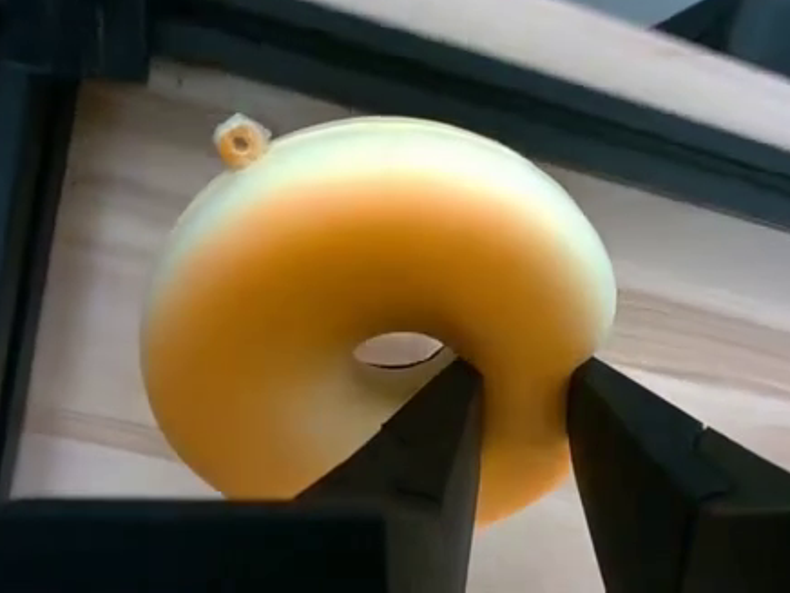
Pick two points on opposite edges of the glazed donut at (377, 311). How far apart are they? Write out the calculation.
Real span ≈ 7.3 cm
Opposite edges: (153, 290), (604, 338)
Span in the image = √((604 - 153)² + (338 - 290)²) = 454 px
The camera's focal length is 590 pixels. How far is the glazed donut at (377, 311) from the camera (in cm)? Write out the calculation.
Distance from the camera = focal length · real span / span in the image = 590 · 7.3 / 454 = 9.5 cm
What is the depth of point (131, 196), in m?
0.147
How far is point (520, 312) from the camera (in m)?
0.095
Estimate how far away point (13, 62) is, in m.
0.117
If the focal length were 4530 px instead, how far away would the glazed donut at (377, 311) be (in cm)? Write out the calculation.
Distance from the camera = focal length · real span / span in the image = 4530 · 7.3 / 454 = 72.8 cm
